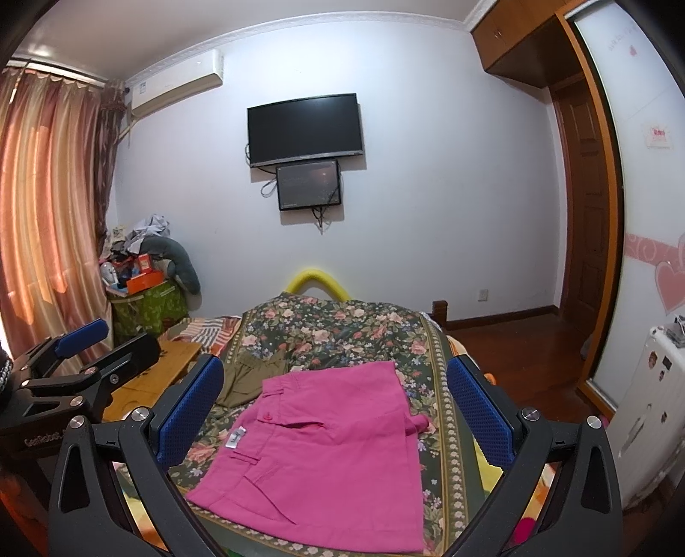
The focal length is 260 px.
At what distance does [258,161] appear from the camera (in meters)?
1.511

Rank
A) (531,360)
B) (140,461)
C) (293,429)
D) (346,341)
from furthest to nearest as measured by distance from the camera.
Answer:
(531,360), (346,341), (293,429), (140,461)

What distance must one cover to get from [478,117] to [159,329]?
263.9cm

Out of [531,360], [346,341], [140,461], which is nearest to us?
[140,461]

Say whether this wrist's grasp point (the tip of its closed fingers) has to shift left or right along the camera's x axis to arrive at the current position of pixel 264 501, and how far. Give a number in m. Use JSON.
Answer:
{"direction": "left", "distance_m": 0.092}

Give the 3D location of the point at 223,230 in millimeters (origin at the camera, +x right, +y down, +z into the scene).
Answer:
(-776, -374, 1708)

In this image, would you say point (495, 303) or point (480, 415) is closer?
point (480, 415)

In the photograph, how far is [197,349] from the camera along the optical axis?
91.8cm

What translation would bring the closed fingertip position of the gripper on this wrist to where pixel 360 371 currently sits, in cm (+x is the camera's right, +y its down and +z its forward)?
(5.7, 16.4, 45.4)

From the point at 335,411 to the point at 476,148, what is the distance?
6.125ft

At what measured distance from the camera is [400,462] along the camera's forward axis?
34.2cm

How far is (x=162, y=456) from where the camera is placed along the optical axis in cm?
5.7

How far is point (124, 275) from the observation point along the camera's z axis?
145.4 cm

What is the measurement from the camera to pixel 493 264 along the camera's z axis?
1725 millimetres

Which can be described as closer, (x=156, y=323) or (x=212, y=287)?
(x=156, y=323)

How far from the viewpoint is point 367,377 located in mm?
568

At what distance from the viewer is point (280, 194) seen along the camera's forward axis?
1567mm

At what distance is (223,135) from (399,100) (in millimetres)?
1228

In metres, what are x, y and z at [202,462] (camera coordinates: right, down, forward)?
(-0.223, 0.302, 0.330)

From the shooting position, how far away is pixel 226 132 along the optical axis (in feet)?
4.989

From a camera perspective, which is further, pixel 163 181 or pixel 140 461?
pixel 163 181

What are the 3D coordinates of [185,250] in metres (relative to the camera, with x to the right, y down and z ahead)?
(-1.113, -0.247, 1.747)

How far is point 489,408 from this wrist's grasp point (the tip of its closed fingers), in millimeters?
77

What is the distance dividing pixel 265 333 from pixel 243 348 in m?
0.105

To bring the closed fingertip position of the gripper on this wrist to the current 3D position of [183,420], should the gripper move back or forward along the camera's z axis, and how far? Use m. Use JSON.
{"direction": "back", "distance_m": 0.055}

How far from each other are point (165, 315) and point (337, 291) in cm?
119.2

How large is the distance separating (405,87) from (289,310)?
1.635 metres
